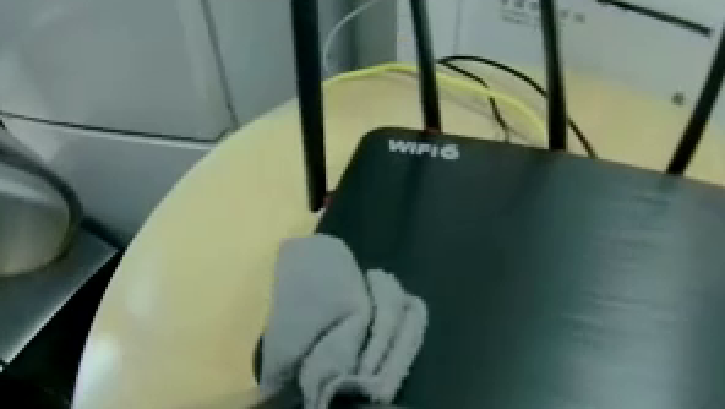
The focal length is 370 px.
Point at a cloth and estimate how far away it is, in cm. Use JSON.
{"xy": [341, 319], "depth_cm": 12.2}
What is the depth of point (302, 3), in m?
0.151
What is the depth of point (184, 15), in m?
0.297
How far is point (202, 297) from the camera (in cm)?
20.2
